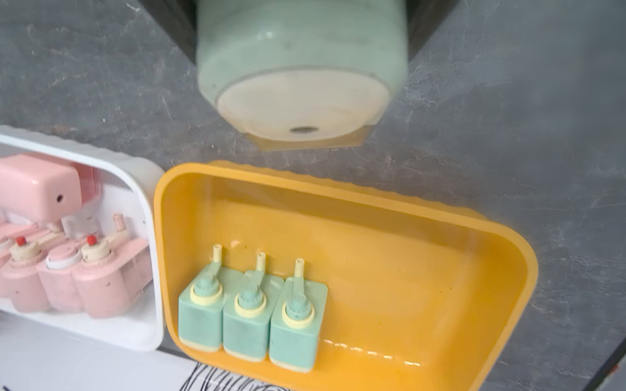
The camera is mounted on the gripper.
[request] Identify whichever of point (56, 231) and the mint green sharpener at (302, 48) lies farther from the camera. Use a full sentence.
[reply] Of point (56, 231) and the mint green sharpener at (302, 48), the one sitting further away is point (56, 231).
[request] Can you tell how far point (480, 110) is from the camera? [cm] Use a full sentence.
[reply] Point (480, 110) lies at roughly 27.2 cm from the camera.
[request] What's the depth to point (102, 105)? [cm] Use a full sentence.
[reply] The z-distance from the camera to point (102, 105) is 33.0 cm.
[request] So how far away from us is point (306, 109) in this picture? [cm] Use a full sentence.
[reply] From where the picture was taken, point (306, 109) is about 7.5 cm away.
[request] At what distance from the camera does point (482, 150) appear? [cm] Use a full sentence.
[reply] The camera sees point (482, 150) at a depth of 28.2 cm.
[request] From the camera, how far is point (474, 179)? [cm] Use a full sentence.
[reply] Point (474, 179) appears at a camera distance of 29.1 cm.
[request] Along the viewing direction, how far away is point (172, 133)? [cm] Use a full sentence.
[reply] From the viewpoint of this photo, point (172, 133) is 32.8 cm away.
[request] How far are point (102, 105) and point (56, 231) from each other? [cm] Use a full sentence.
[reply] The distance of point (102, 105) from point (56, 231) is about 18.6 cm.
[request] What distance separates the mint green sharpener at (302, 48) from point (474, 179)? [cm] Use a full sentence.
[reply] The direct distance between the mint green sharpener at (302, 48) and point (474, 179) works out to 28.0 cm.
